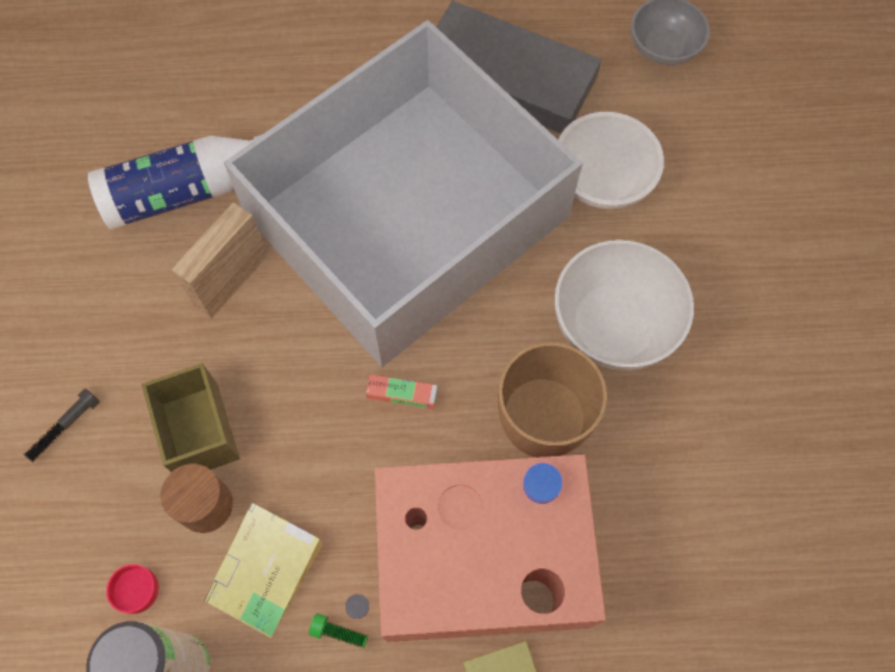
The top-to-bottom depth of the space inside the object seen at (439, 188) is 91 millimeters.
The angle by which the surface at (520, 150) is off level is 90°.
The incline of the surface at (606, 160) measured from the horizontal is 0°.
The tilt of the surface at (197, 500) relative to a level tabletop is 0°.
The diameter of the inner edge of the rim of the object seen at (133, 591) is 35 millimeters.
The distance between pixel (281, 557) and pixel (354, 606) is 72 millimeters.
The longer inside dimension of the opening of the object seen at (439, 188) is 227 millimeters.
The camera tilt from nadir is 22°.
